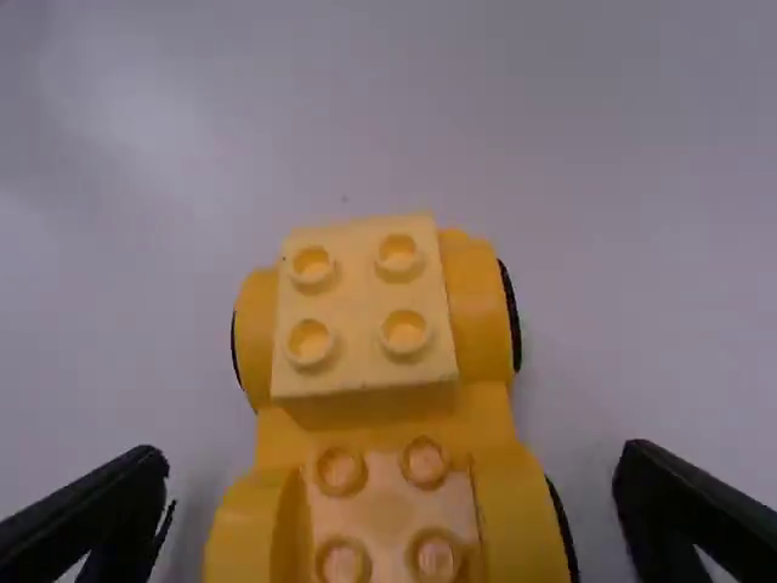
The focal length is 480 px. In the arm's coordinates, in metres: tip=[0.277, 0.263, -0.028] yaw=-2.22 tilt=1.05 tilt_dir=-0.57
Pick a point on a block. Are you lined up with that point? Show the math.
Block: pixel (362, 324)
Where the gripper would land if lowered straight down: (393, 471)
Error right in the image: about -0.002 m
Error up in the image: about 0.019 m
Image right, in the arm's axes = (cos(yaw), sin(yaw)) = (cos(-2.22), sin(-2.22)) = (-0.605, -0.797)
Image up, in the arm's axes = (-sin(yaw), cos(yaw)) = (0.797, -0.605)
Move = error right * image right + error up * image up = -0.002 * (-0.605, -0.797) + 0.019 * (0.797, -0.605) = (0.016, -0.010) m
Target = tip + move = (0.277, 0.263) + (0.016, -0.010) = (0.293, 0.253) m
Length of the move = sqrt(0.016^2 + (-0.010)^2) = 0.019 m
Lined up (within 0.02 m)? 0.019 < 0.02, so yes
